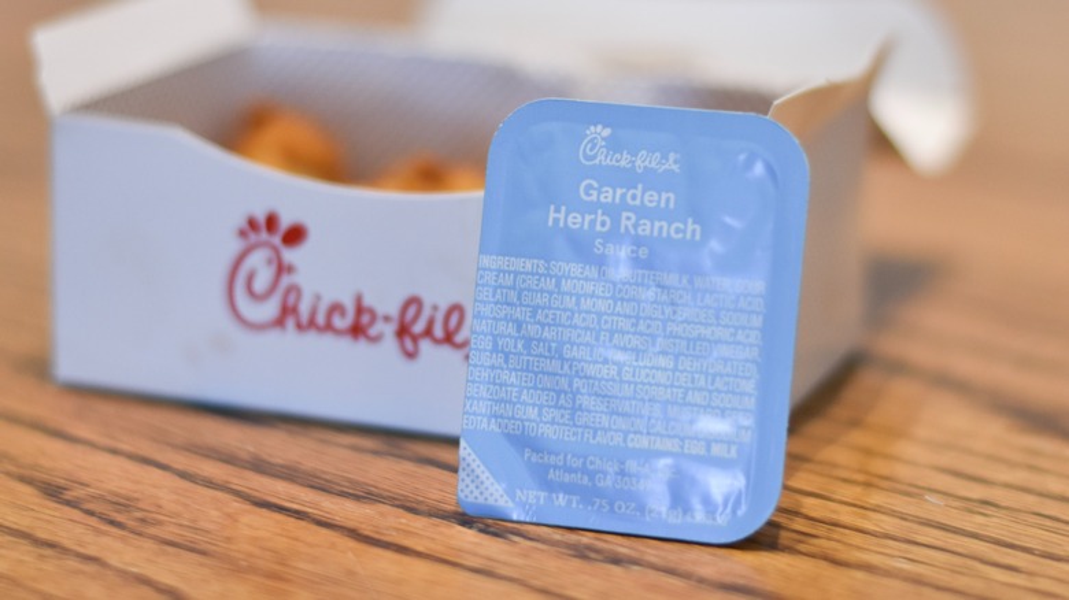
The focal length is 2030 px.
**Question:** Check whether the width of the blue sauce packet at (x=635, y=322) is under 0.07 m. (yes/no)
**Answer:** yes

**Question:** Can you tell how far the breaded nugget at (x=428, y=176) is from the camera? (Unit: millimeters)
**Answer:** From the lens, the breaded nugget at (x=428, y=176) is about 446 mm away.

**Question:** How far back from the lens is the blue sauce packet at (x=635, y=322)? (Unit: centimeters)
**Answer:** From the lens, the blue sauce packet at (x=635, y=322) is about 33.8 cm away.

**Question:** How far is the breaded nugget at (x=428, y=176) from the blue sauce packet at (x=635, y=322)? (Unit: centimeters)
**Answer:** A string stretched from the breaded nugget at (x=428, y=176) to the blue sauce packet at (x=635, y=322) would measure 11.9 cm.

